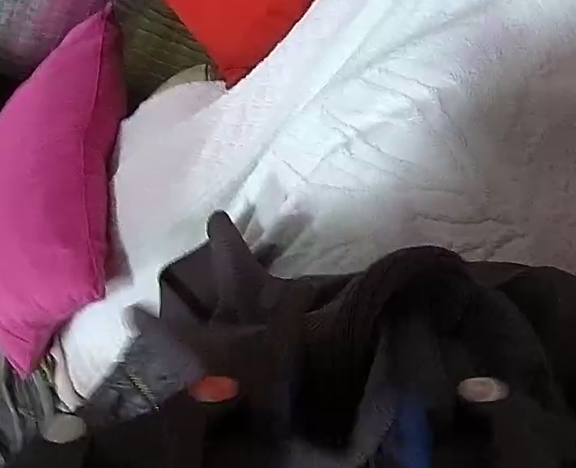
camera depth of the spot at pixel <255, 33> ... 17 inches
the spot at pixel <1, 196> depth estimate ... 21 inches
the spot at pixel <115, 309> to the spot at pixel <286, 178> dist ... 10 inches
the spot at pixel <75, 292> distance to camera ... 16 inches
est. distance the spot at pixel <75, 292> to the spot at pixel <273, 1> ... 12 inches
